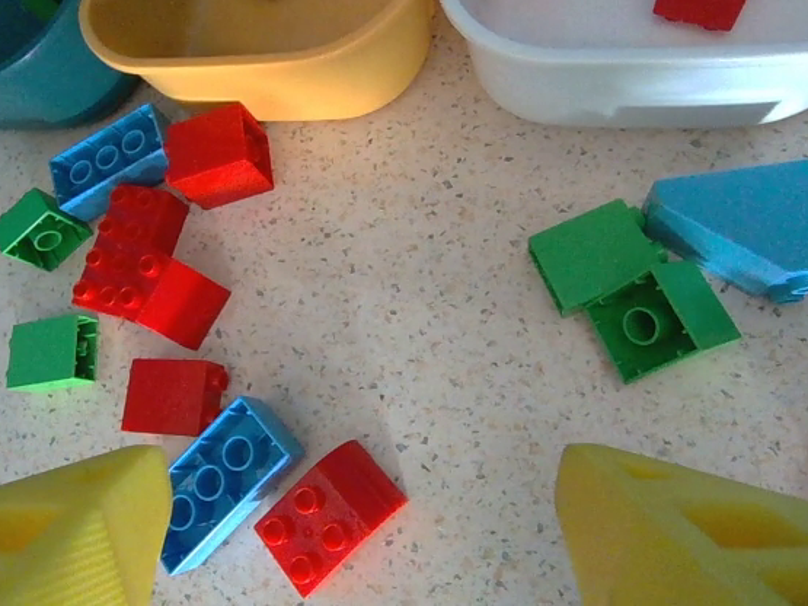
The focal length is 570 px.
- the red lego at (x=329, y=513) grip opening: 0.03 meters.
- the red lego at (x=329, y=513) measured length: 0.05 meters.
- the white tray at (x=613, y=69) distance from the blue lego at (x=227, y=479): 0.20 meters.
